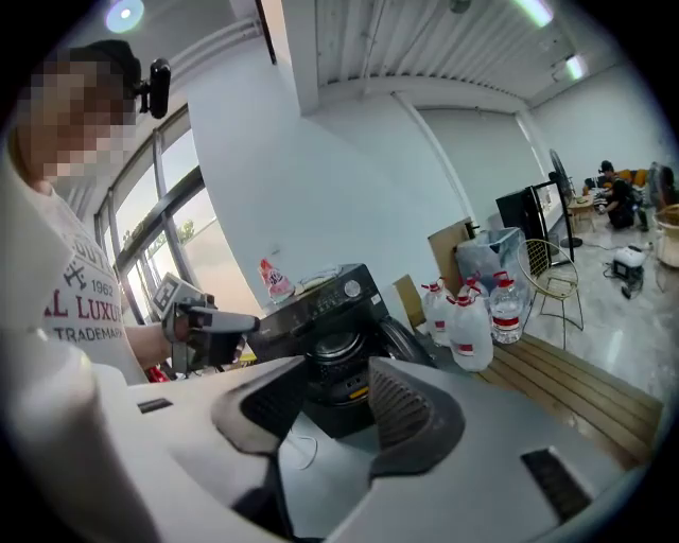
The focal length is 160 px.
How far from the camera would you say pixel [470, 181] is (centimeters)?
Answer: 144.0 centimeters
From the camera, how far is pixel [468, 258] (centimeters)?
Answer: 121.0 centimeters
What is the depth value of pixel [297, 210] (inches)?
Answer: 50.8 inches
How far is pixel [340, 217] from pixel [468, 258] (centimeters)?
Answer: 120.4 centimeters
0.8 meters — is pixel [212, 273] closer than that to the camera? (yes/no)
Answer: no
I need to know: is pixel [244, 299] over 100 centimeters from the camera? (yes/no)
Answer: yes
